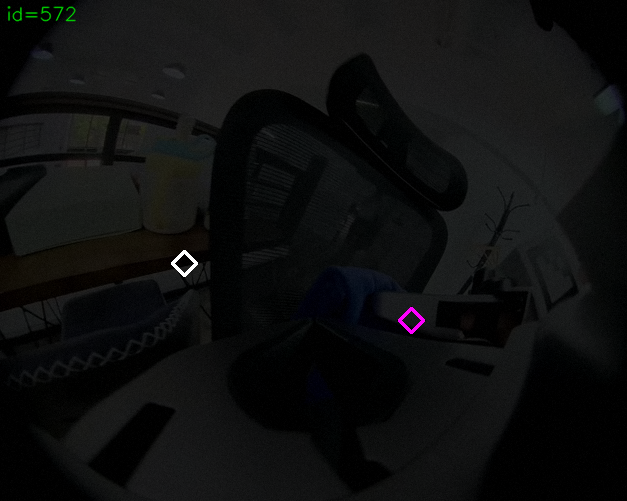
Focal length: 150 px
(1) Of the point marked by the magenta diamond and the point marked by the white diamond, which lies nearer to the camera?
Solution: the point marked by the magenta diamond
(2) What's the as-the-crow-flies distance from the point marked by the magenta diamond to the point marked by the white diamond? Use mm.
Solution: approximately 314 mm
